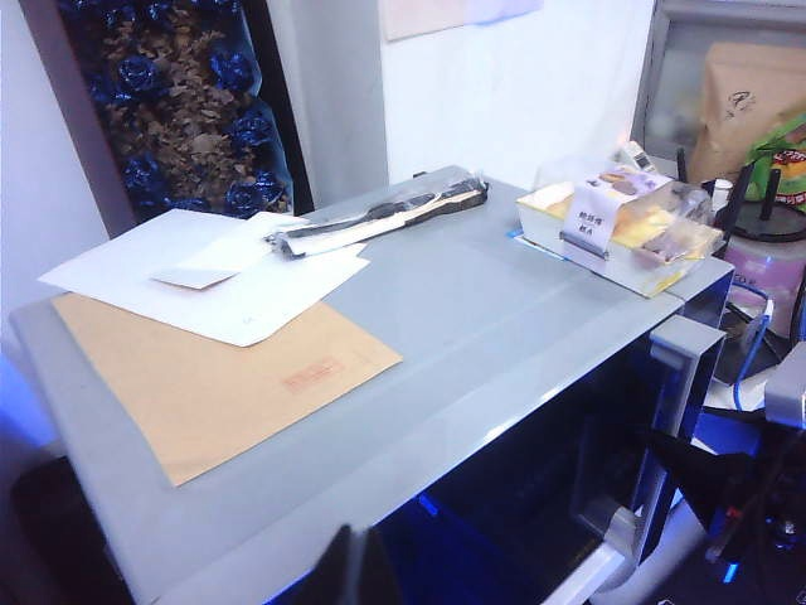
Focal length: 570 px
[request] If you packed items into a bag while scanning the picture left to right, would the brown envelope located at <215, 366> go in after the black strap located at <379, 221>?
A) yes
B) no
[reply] B
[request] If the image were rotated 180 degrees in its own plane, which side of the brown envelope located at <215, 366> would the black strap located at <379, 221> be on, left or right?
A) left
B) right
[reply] A
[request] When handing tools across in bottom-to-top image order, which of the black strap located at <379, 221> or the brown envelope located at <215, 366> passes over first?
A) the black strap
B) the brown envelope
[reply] B
